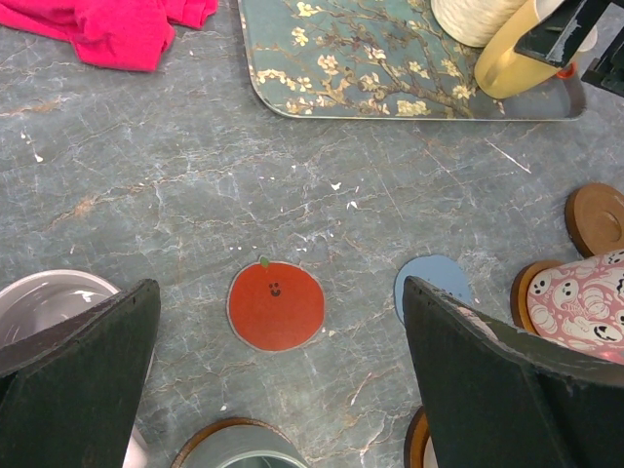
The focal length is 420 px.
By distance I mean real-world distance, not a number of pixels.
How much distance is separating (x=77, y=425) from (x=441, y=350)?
0.090 m

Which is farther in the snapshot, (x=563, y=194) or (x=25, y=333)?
(x=563, y=194)

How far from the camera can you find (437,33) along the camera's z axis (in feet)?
1.730

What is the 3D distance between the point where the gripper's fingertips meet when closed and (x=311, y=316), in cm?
23.1

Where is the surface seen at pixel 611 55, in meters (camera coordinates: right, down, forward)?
(0.229, -0.137, 0.336)

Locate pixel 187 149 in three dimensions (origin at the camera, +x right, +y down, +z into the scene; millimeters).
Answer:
(-115, -78, 383)

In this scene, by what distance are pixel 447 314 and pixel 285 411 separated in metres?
0.269

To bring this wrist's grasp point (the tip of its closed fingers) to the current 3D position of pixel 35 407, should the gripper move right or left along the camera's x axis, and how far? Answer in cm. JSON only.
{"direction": "left", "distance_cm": 3.7}

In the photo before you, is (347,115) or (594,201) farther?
(594,201)

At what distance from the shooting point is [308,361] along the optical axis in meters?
0.361

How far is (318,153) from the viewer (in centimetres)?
42.8

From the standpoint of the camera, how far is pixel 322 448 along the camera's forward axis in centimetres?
34.3

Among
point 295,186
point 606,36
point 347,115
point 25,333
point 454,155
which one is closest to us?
point 25,333

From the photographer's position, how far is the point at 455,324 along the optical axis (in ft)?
0.344

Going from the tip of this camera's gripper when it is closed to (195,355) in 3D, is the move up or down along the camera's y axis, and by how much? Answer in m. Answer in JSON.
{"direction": "down", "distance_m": 0.079}

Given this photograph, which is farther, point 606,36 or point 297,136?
point 606,36

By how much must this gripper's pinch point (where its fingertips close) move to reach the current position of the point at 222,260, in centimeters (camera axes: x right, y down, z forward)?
(-6.6, 0.4, 21.4)

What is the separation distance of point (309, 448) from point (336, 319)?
0.356 feet

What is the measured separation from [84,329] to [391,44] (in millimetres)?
494

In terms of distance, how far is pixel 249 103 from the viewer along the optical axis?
1.376ft

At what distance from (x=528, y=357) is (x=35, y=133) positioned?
0.396 metres

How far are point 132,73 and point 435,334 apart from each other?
15.07 inches

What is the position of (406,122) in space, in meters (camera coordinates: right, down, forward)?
(0.104, -0.124, 0.477)

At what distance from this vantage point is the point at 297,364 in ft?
1.172

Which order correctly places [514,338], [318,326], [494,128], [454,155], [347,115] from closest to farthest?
[514,338], [318,326], [347,115], [454,155], [494,128]

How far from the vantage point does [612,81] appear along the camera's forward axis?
353 millimetres

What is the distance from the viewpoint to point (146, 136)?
0.374 metres
